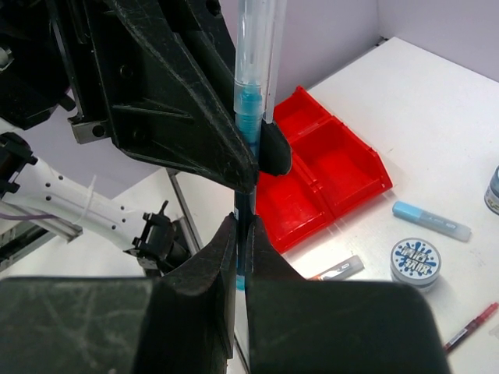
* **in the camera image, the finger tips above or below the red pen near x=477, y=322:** Above.
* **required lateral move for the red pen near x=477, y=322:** Right.
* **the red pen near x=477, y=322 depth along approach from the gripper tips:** 1.7 in.
